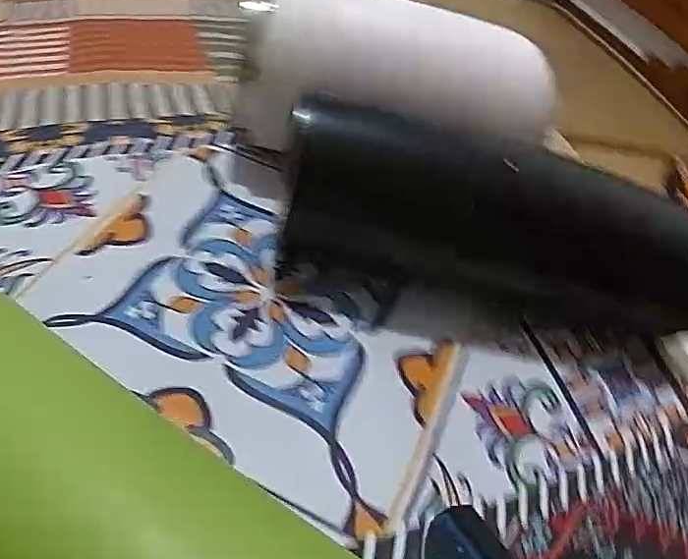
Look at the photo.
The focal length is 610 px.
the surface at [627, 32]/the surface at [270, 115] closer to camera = surface at [270, 115]
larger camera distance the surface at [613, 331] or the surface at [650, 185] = surface at [650, 185]
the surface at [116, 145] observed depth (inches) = 10.4
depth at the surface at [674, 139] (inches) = 42.9
